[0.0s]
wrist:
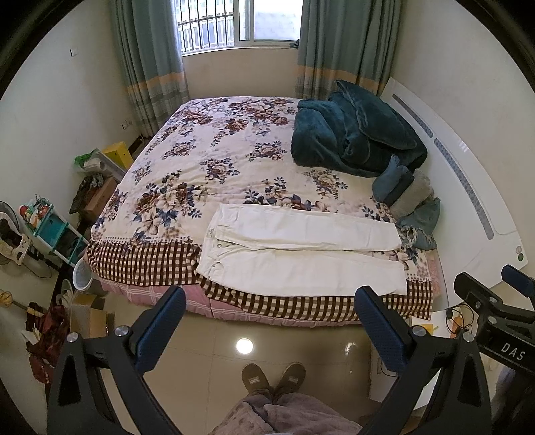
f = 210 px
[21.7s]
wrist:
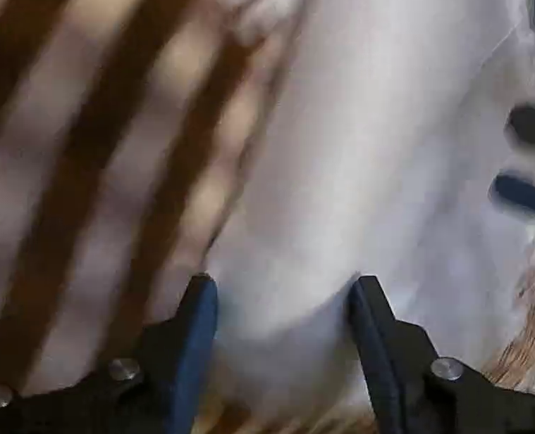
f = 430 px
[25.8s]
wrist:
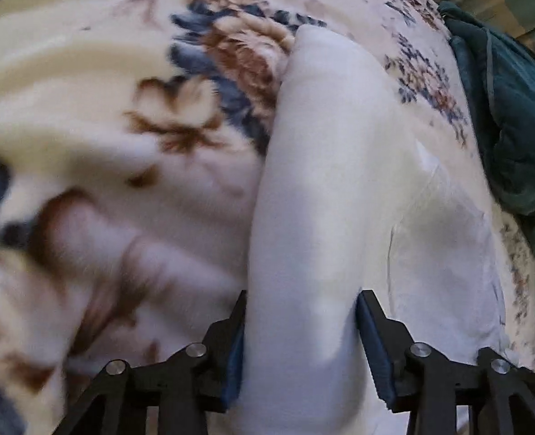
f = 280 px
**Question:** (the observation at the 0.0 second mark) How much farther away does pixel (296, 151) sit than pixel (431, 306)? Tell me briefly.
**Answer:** Roughly 35.1 centimetres farther from the camera.

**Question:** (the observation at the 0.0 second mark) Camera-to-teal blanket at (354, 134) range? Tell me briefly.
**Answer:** About 97.2 centimetres from the camera.

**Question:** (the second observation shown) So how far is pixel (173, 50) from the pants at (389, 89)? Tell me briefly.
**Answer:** Somewhere around 8.1 centimetres.

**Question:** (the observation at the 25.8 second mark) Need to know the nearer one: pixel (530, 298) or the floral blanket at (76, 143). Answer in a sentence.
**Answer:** That would be the floral blanket at (76, 143).

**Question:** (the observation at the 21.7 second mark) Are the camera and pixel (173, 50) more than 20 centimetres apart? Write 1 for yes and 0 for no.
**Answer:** 0

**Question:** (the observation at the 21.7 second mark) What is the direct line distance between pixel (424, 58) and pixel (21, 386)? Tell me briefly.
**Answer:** Approximately 18.6 centimetres.

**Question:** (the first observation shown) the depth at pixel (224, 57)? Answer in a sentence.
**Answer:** Its depth is about 150.6 centimetres.

